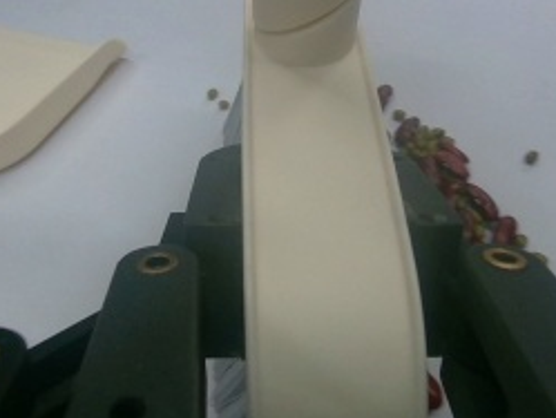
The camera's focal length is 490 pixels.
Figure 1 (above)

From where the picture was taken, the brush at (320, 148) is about 8.2 cm away.
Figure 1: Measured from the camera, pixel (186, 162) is 20.1 cm away.
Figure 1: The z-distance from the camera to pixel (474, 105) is 20.3 cm.
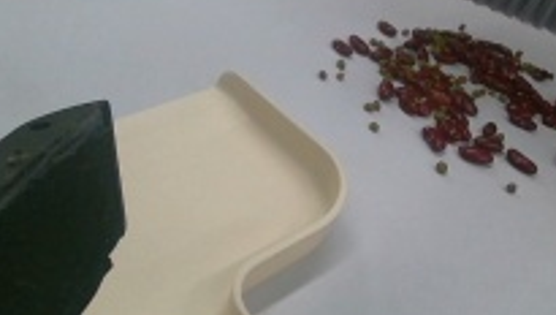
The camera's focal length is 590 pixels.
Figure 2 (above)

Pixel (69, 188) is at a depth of 7.8 cm.
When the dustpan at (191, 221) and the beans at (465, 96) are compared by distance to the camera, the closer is the dustpan.
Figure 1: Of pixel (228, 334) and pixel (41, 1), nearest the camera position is pixel (228, 334).
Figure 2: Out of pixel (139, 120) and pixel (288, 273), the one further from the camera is pixel (139, 120).
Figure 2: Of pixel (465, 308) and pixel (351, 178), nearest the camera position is pixel (465, 308).
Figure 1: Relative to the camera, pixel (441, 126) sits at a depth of 19.8 cm.
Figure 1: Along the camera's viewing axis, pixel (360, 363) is 6.5 cm out.
